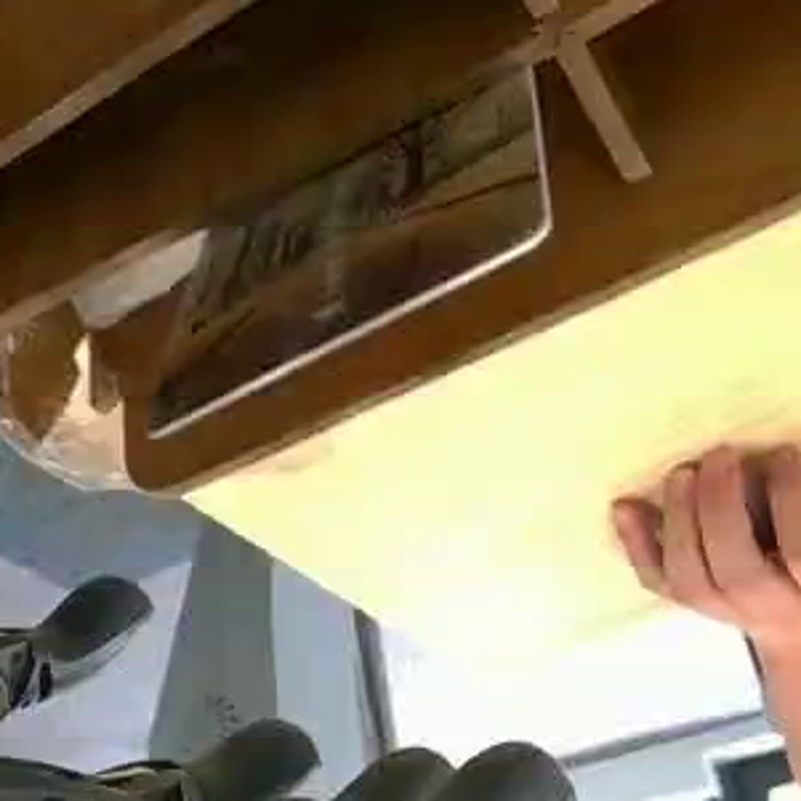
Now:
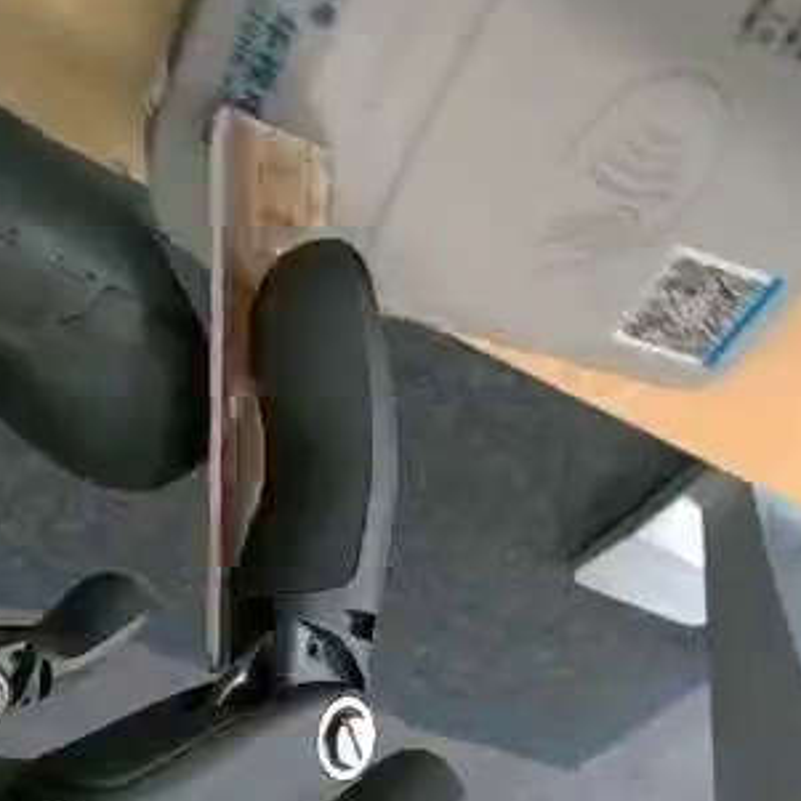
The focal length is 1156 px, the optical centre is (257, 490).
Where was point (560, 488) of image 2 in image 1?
hidden
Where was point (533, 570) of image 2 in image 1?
hidden
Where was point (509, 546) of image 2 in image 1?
hidden
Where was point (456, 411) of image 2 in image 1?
hidden
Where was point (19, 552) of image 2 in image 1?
out of view
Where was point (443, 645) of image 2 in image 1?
out of view
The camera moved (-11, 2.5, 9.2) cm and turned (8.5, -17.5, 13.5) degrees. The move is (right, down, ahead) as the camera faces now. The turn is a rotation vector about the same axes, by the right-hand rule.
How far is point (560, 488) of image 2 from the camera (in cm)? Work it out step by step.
Same point in image 1: hidden, so can't triangulate
Depth by eye ≈ 142.9 cm
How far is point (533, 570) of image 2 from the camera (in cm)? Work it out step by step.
Same point in image 1: hidden, so can't triangulate
Depth by eye ≈ 154.7 cm
